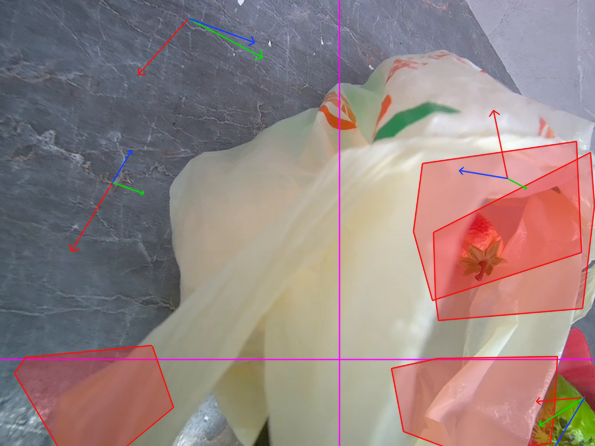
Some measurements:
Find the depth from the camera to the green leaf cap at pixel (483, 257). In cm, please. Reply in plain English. I'd estimate 22.2 centimeters.
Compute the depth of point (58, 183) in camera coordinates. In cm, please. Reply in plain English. It's 12.1 centimeters away.
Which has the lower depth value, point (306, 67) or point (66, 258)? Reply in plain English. Point (66, 258), it seems.
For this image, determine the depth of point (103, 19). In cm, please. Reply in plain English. I'd estimate 13.6 centimeters.
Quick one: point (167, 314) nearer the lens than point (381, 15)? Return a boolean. true
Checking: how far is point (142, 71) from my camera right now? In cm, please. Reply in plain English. It's roughly 14.2 centimeters from the lens.
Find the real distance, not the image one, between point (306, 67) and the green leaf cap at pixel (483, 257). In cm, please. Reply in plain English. Somewhere around 22.2 centimeters.
